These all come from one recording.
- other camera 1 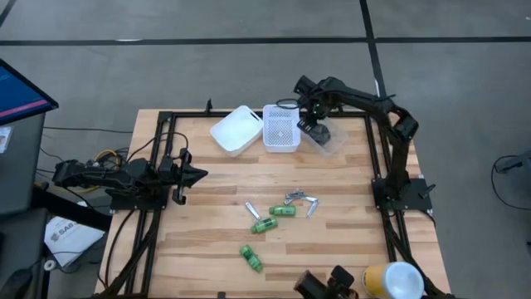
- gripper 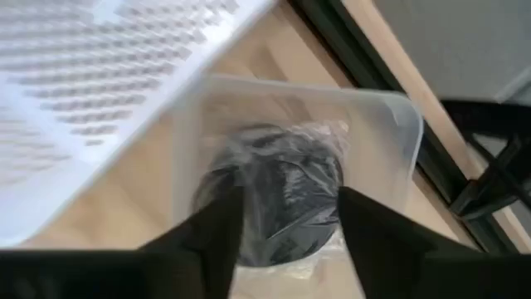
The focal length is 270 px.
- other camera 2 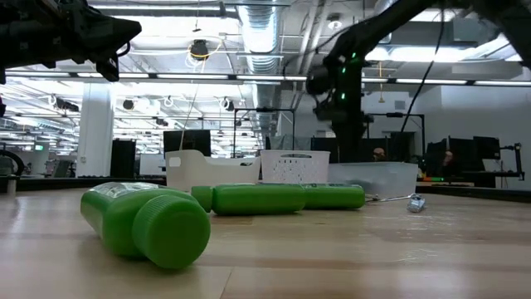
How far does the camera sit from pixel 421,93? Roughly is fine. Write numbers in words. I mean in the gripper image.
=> twenty centimetres
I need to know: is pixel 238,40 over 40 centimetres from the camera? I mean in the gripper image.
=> no
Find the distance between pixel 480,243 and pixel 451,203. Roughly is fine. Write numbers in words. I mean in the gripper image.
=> six centimetres
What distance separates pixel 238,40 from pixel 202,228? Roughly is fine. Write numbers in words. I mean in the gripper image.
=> fifteen centimetres
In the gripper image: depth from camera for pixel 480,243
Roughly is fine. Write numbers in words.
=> twenty-four centimetres
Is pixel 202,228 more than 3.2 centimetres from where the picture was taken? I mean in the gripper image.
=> yes
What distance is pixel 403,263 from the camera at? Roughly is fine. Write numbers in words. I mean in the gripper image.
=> six centimetres
